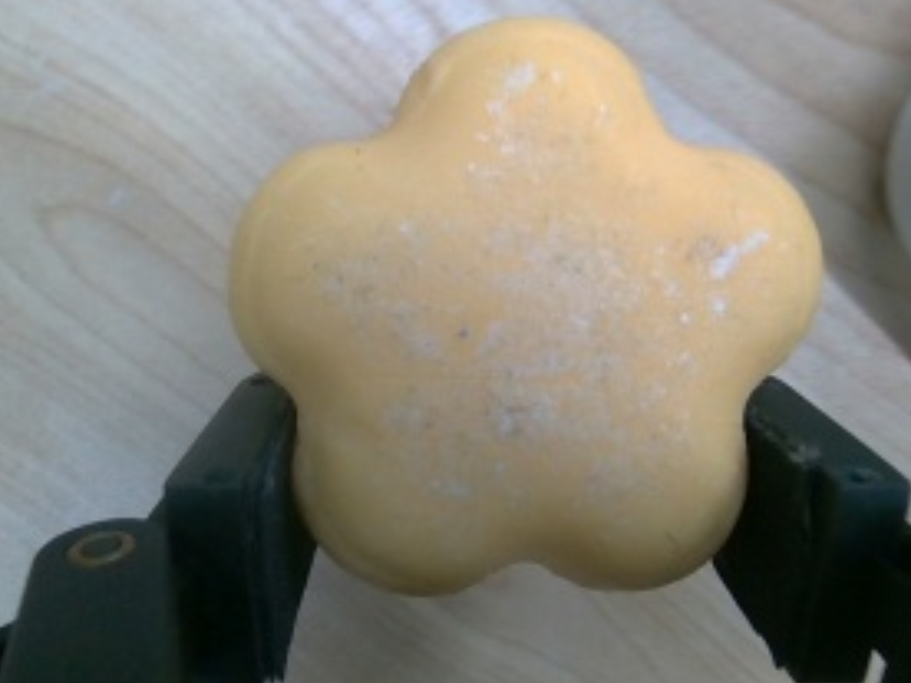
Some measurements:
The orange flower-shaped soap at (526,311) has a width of 6.0 cm.
